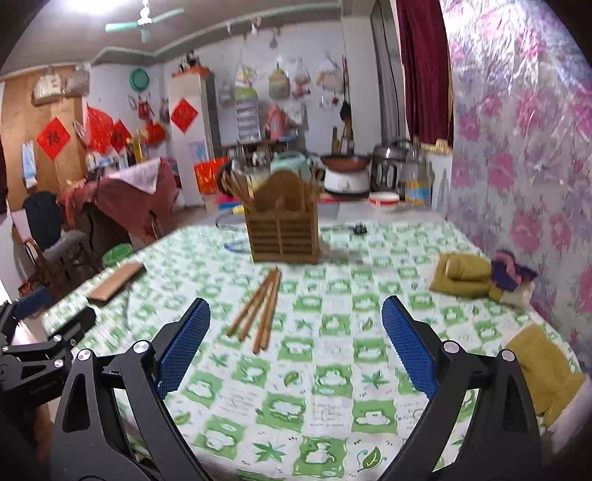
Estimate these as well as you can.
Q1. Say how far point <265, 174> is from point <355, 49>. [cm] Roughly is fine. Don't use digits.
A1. One hundred eighty-seven centimetres

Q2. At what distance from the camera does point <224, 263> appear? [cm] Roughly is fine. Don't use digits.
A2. Fifty centimetres

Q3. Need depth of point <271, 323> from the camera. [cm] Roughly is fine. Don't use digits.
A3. Thirty-one centimetres

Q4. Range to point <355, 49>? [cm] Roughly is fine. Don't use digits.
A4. One hundred sixty-nine centimetres

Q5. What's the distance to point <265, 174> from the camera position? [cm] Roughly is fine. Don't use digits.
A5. One hundred twelve centimetres

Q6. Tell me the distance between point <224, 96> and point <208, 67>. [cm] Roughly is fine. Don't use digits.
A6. Forty-five centimetres

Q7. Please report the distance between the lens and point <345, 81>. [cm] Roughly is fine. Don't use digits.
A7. Two hundred one centimetres

